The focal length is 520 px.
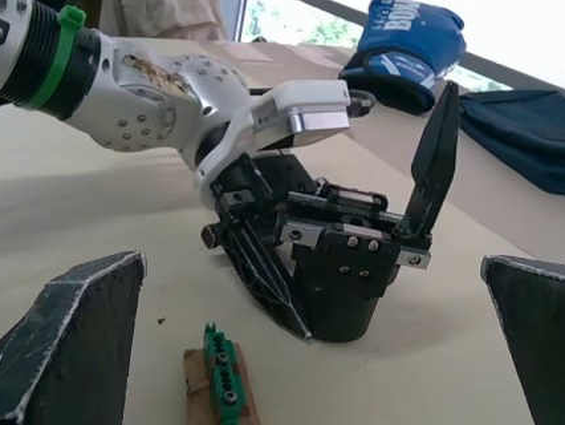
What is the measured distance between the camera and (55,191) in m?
0.339

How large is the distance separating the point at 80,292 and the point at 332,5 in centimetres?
127.0

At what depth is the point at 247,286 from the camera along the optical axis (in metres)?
0.285

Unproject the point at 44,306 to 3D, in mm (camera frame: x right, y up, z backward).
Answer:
(-32, -13, -70)

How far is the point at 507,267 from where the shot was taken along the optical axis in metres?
0.094

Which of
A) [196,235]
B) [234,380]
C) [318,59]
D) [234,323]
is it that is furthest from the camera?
[318,59]

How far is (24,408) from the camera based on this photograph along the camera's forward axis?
0.188ft

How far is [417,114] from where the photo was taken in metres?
0.678

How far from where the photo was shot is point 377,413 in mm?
233

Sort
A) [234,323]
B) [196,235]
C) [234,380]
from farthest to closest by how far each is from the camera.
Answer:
[196,235] → [234,323] → [234,380]

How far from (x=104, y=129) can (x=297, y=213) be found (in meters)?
0.138

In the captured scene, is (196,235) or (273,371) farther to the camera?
(196,235)

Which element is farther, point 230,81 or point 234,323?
point 230,81

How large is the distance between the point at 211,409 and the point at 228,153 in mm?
130

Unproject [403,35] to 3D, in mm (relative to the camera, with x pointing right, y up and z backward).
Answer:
(177, 255, -752)

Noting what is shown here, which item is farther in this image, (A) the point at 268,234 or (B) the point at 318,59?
(B) the point at 318,59

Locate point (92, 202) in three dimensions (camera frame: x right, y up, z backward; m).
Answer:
(-0.122, 0.006, -0.338)

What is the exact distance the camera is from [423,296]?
1.045ft

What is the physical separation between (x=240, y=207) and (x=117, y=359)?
199 millimetres

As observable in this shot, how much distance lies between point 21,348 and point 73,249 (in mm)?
244

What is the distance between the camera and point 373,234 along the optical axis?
0.781 ft

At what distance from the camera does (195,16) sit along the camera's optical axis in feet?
3.081

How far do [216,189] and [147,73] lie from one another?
0.278 feet
